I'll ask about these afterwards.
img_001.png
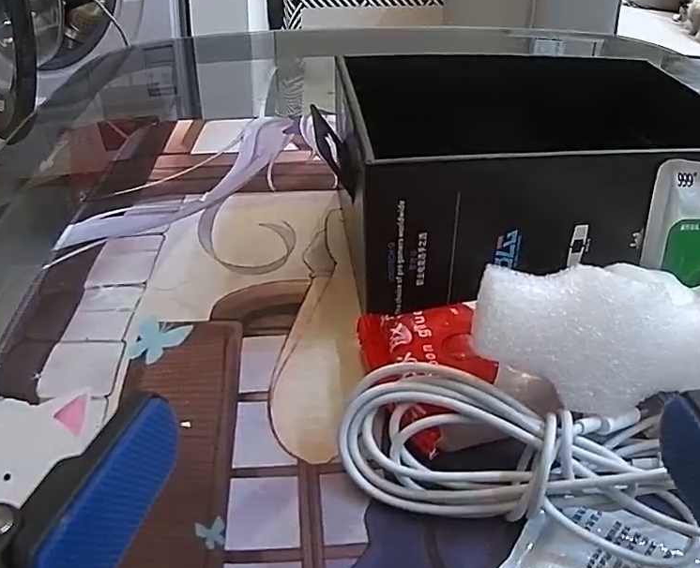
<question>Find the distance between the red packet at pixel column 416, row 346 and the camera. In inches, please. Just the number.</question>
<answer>7.2</answer>
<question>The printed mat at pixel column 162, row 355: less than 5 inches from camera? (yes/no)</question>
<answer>no</answer>
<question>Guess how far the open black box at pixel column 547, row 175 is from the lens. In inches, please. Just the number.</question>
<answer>7.2</answer>
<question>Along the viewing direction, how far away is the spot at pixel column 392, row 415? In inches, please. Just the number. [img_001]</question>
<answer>6.4</answer>
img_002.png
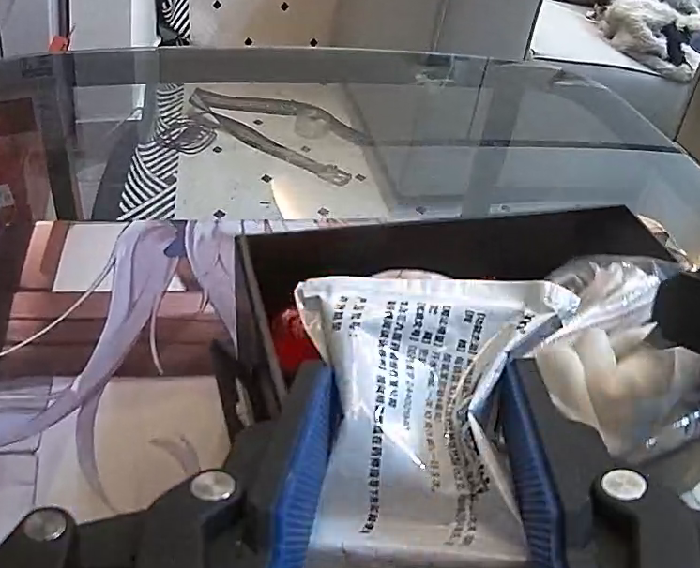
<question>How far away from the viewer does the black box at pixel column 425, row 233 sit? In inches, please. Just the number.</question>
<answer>8.5</answer>
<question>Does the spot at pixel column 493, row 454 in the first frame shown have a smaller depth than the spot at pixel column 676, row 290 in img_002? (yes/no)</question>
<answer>no</answer>
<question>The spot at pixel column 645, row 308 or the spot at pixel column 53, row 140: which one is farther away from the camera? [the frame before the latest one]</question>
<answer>spot at pixel column 53, row 140</answer>
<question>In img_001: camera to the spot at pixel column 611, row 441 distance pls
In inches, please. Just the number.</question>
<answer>5.7</answer>
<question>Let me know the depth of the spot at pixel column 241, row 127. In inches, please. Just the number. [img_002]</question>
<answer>17.5</answer>
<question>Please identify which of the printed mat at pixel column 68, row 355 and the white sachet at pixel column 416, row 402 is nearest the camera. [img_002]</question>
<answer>white sachet</answer>
